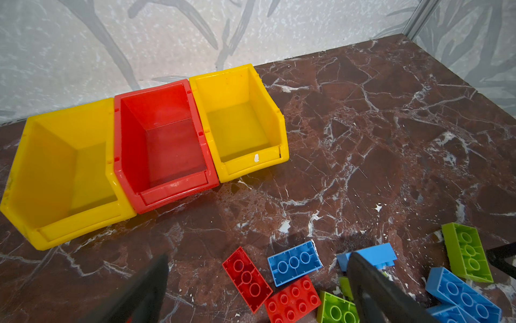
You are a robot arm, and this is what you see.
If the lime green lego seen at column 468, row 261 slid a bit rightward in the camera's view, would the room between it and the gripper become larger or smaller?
larger

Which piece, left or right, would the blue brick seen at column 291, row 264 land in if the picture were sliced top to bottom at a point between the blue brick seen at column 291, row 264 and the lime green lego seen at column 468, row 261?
left

